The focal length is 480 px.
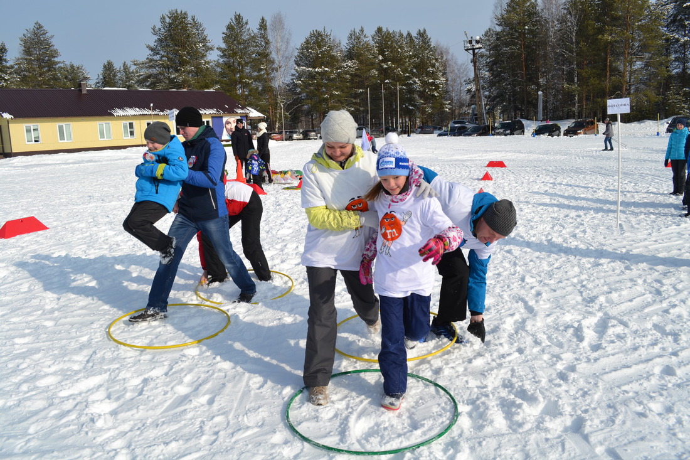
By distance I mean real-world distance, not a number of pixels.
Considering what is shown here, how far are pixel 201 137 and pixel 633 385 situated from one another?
14.7 feet

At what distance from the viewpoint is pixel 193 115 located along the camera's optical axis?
4.94m

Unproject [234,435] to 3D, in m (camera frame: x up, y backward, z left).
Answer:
(-1.32, -3.09, 0.70)

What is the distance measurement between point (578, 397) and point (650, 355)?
3.36ft

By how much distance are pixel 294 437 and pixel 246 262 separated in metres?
4.37

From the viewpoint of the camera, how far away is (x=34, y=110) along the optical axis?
37531 millimetres

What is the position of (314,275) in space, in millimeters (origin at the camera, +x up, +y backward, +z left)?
(-329, -3471, 219)

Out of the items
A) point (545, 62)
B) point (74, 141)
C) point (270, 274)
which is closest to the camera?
point (270, 274)

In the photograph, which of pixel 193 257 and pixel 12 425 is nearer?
pixel 12 425

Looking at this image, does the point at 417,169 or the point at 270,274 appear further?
the point at 270,274

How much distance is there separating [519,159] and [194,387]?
64.4ft

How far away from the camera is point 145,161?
4.79m

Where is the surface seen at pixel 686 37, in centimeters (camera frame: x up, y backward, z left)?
(1935, -4847, -3432)

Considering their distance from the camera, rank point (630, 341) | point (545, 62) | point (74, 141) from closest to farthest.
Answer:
point (630, 341) < point (74, 141) < point (545, 62)

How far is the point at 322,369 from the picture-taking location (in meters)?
3.41

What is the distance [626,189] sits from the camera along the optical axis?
38.2ft

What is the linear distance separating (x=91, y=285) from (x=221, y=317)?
2.29 m

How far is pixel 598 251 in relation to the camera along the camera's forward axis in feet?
22.6

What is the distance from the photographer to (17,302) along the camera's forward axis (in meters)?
5.75

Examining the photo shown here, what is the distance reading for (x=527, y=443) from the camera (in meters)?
2.88

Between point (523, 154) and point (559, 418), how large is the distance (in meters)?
21.7

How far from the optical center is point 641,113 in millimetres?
45000
